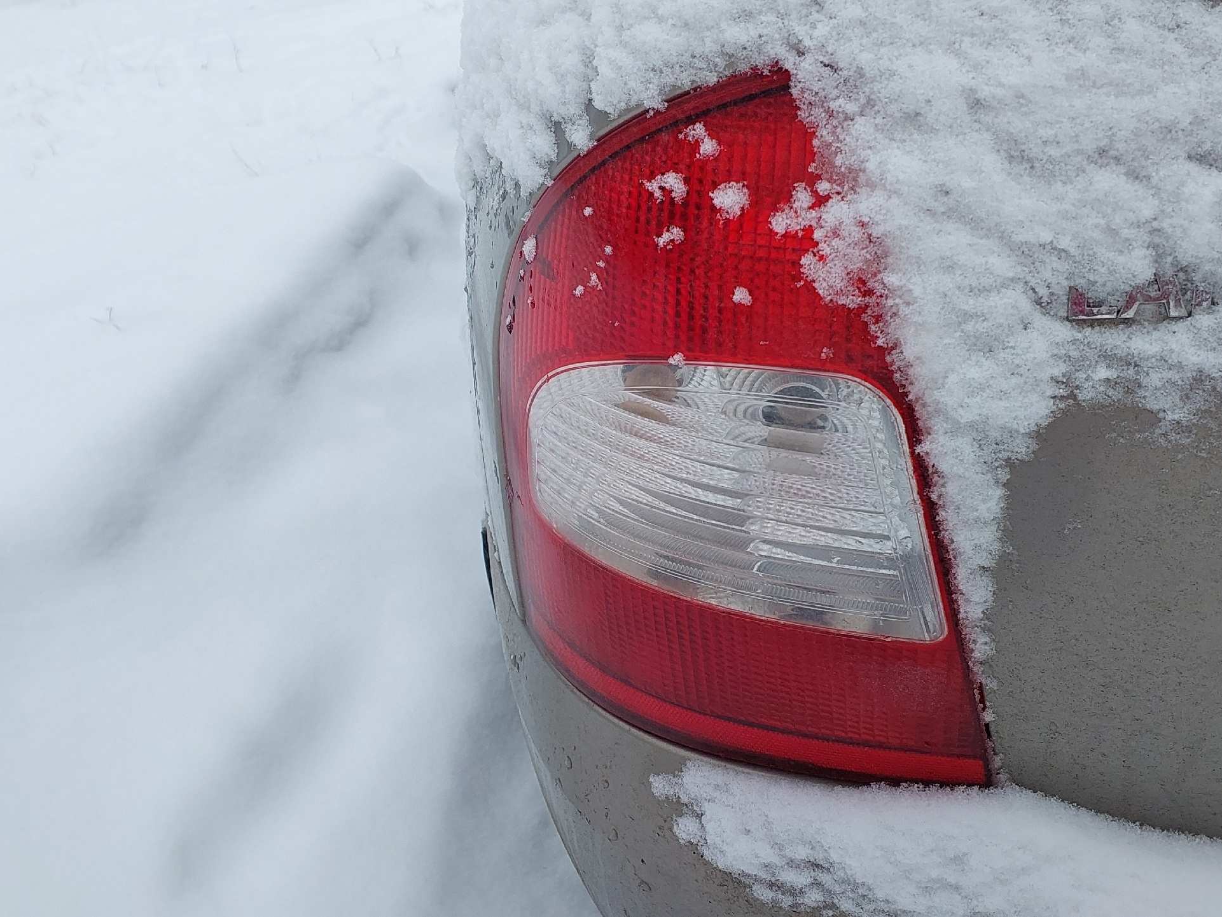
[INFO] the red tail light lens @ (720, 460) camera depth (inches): 23.8
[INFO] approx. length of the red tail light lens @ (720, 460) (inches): 14.4
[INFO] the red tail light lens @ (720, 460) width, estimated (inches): 8.8
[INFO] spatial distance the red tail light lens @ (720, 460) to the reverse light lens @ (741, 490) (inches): 0.8
